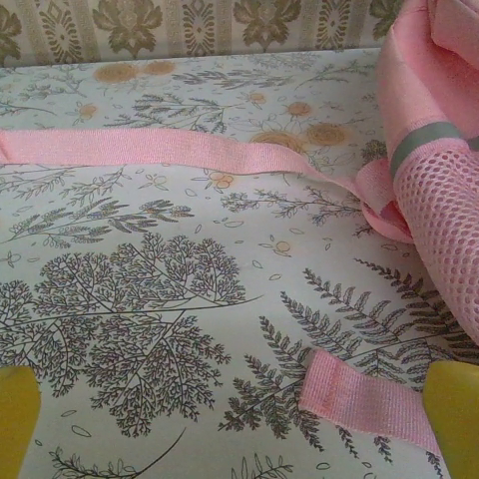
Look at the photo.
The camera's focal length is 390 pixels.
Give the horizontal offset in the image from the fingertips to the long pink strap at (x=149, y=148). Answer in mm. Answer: 51mm left.
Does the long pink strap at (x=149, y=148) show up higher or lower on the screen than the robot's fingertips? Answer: Higher.
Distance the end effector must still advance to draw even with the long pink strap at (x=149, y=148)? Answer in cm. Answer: 18.8cm.
